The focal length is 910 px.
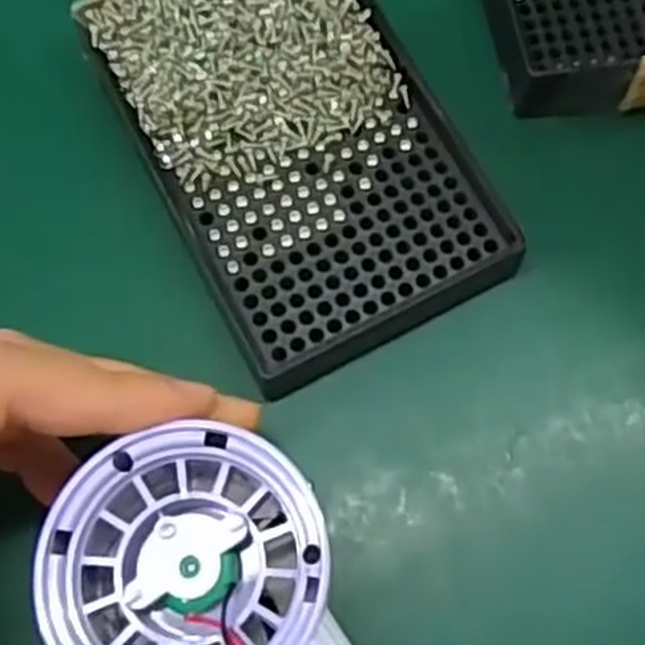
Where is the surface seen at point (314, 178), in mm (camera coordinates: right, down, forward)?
(-2, -44, 277)

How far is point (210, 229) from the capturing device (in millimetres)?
273

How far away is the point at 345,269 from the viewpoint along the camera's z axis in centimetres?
26.9

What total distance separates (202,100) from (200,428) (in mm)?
115

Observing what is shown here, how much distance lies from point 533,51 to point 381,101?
0.055 m

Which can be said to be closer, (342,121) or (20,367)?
(20,367)

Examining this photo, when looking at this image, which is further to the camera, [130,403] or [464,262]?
[464,262]

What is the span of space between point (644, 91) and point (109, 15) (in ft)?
0.563

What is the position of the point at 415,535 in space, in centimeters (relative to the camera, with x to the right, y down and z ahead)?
(2.7, 6.0, 25.9)

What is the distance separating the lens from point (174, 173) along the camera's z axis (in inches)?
10.88

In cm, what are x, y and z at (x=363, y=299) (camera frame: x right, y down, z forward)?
(1.2, -0.7, 26.6)

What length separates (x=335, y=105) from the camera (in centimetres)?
28.2

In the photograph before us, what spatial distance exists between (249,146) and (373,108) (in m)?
0.041

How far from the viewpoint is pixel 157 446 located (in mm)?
211

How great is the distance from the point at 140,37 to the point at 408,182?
0.095 metres

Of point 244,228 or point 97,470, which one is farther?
point 244,228

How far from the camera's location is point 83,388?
0.201 metres

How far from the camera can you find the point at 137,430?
20.9 cm

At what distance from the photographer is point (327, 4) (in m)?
0.288

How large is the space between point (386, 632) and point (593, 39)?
19.7cm

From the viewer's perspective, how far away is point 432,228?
10.77 inches
